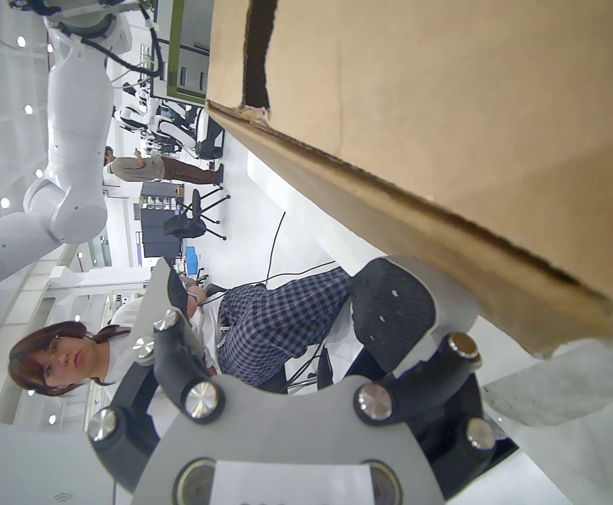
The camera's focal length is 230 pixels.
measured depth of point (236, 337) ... 63.5 centimetres
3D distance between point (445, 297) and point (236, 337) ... 64.9 centimetres
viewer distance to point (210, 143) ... 302.6 centimetres
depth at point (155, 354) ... 7.4 centimetres
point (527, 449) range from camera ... 14.2 centimetres
